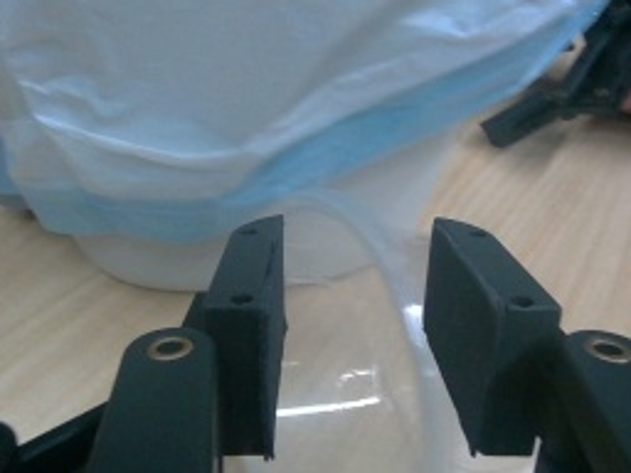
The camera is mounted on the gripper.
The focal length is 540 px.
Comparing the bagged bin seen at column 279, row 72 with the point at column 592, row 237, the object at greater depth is the point at column 592, row 237.
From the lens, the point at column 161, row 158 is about 5.6 inches away.
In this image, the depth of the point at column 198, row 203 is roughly 6.1 inches.
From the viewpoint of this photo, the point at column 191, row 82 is 5.2 inches away.
